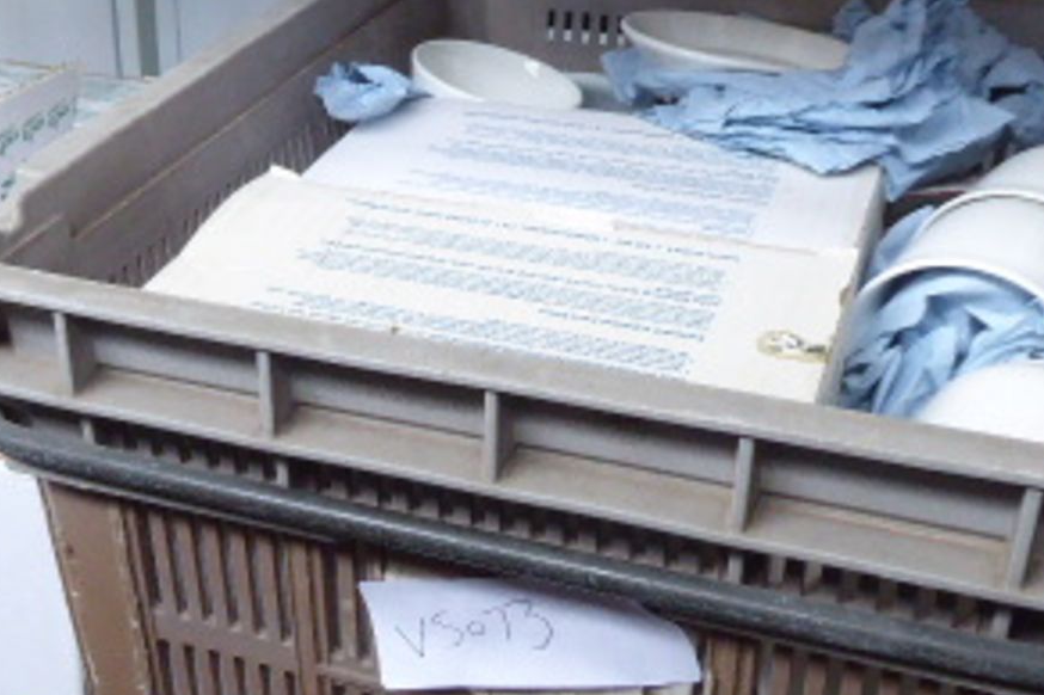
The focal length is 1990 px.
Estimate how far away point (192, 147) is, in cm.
75.7
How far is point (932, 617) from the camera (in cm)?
52.7
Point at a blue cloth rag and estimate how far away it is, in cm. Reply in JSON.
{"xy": [877, 94], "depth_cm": 75.9}
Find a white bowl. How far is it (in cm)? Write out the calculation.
Pixel: (730, 42)
Opposite edges: (620, 29), (847, 56)
Size in the image = √((847 − 620)² + (56 − 29)²) = 229 px
Actual size ≈ 9.8 cm
Distance from the camera = focal length × actual size / size in the image = 1990 × 9.8 / 229 = 85.2 cm
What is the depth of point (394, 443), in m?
0.566
